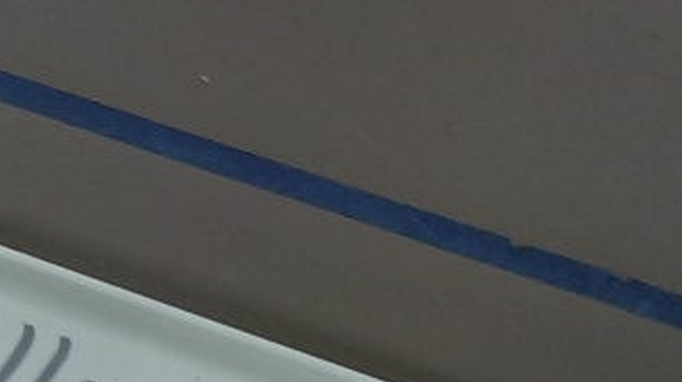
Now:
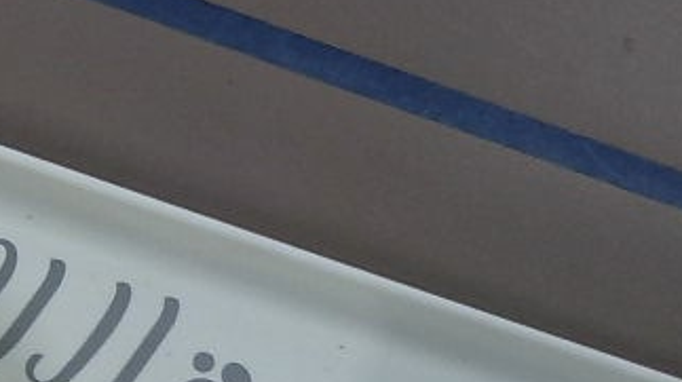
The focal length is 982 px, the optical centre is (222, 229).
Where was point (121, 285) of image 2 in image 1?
[27, 327]
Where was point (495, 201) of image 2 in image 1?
[332, 261]
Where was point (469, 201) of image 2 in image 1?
[310, 261]
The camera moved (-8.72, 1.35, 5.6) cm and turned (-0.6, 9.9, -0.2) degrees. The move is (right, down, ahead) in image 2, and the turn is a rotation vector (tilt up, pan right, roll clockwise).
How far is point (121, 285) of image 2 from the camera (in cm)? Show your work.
Same point in image 1: (27, 327)
Lens distortion: small
Without the rotation = (27, 327) rotated by (0.6, -9.9, 0.2) degrees = (-158, 320)
Disparity in x = -158 - 121 = -279 px
Pixels from centre = -158 - 222 = -380 px
Depth = (focal length × move right - pixels from centre × move ahead) / disparity = (982 × (-8.72) - (-380) × 5.6) / (-279) = (-8563.04 - (-2128)) / (-279) = -6435.04 / (-279) = 23.1 cm
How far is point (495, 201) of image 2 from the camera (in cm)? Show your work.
Same point in image 1: (332, 261)
Lens distortion: small
Without the rotation = (332, 261) rotated by (0.6, -9.9, 0.2) degrees = (162, 251)
Disparity in x = 162 - 495 = -333 px
Pixels from centre = 162 - 222 = -60 px
Depth = (focal length × move right - pixels from centre × move ahead) / disparity = (982 × (-8.72) - (-60) × 5.6) / (-333) = (-8563.04 - (-336)) / (-333) = -8227.04 / (-333) = 24.7 cm
